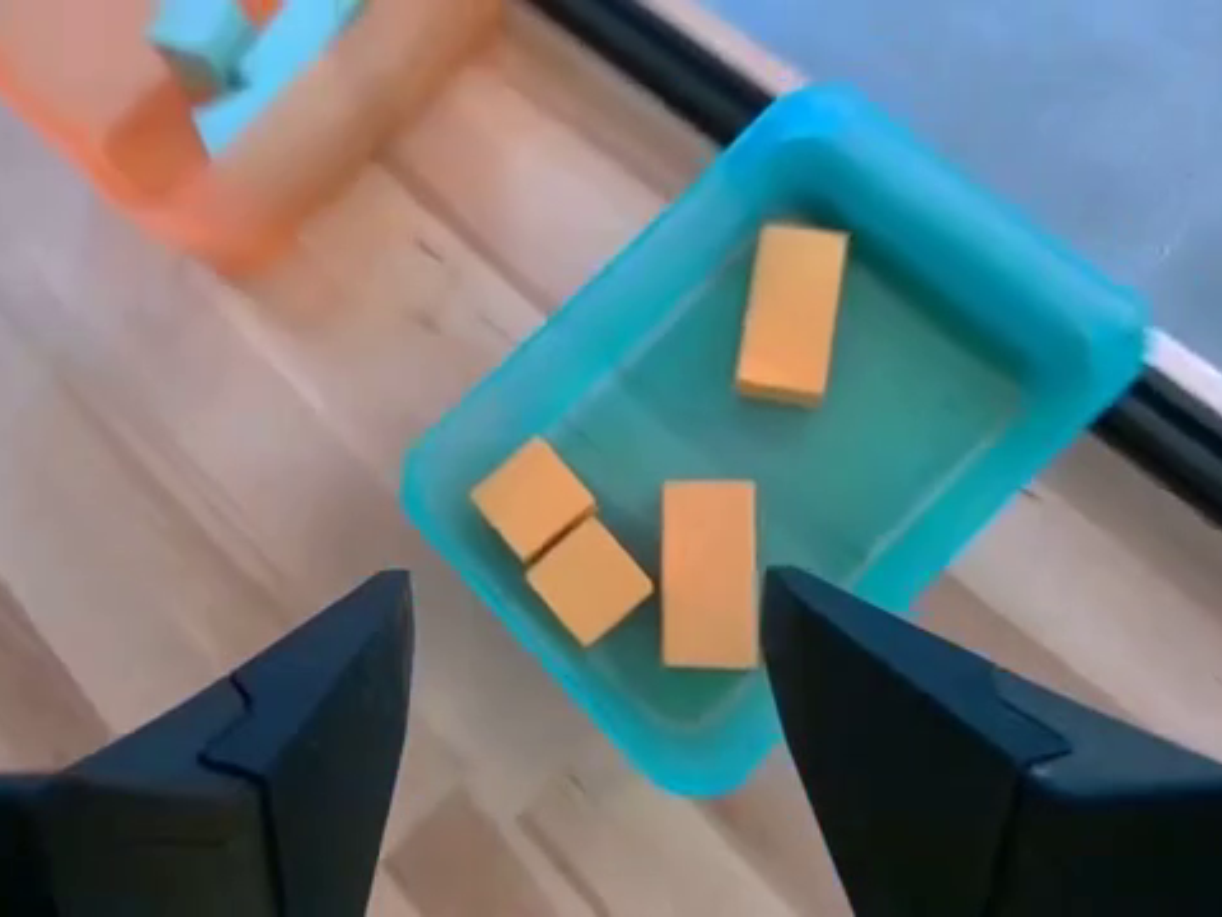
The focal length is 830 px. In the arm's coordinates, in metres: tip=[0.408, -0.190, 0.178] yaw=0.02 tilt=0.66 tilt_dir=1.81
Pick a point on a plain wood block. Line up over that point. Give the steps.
Plain wood block: at (589, 582)
Spot straight below the gripper: (640, 663)
Gap right in the image ≈ -0.015 m
Gap up in the image ≈ 0.024 m
Image right, in the arm's axes = (cos(yaw), sin(yaw)) = (cos(0.02), sin(0.02)) = (1.000, 0.020)
Image up, in the arm's axes = (-sin(yaw), cos(yaw)) = (-0.020, 1.000)
Move = gap right × image right + gap up × image up = -0.015 × (1.000, 0.020) + 0.024 × (-0.020, 1.000) = (-0.015, 0.024) m
Target = tip + move = (0.408, -0.190) + (-0.015, 0.024) = (0.393, -0.166) m
Length of the move = √((-0.015)² + 0.024²) = 0.028 m
Already lined up (within 0.02 m)? 0.028 ≥ 0.02, so no
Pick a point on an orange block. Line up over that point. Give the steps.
Orange block: at (709, 508)
Spot straight below the gripper: (640, 663)
Gap right in the image ≈ 0.025 m
Gap up in the image ≈ 0.050 m
Image right, in the arm's axes = (cos(yaw), sin(yaw)) = (cos(0.02), sin(0.02)) = (1.000, 0.020)
Image up, in the arm's axes = (-sin(yaw), cos(yaw)) = (-0.020, 1.000)
Move = gap right × image right + gap up × image up = 0.025 × (1.000, 0.020) + 0.050 × (-0.020, 1.000) = (0.024, 0.051) m
Target = tip + move = (0.408, -0.190) + (0.024, 0.051) = (0.432, -0.139) m
Length of the move = √(0.024² + 0.051²) = 0.056 m
Already lined up (within 0.02 m)? 0.056 ≥ 0.02, so no
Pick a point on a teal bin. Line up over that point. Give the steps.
Teal bin: at (991, 334)
Spot straight below the gripper: (640, 663)
Gap right in the image ≈ 0.122 m
Gap up in the image ≈ 0.106 m
Image right, in the arm's axes = (cos(yaw), sin(yaw)) = (cos(0.02), sin(0.02)) = (1.000, 0.020)
Image up, in the arm's axes = (-sin(yaw), cos(yaw)) = (-0.020, 1.000)
Move = gap right × image right + gap up × image up = 0.122 × (1.000, 0.020) + 0.106 × (-0.020, 1.000) = (0.120, 0.108) m
Target = tip + move = (0.408, -0.190) + (0.120, 0.108) = (0.528, -0.082) m
Length of the move = √(0.120² + 0.108²) = 0.161 m
Already lined up (within 0.02 m)? 0.161 ≥ 0.02, so no
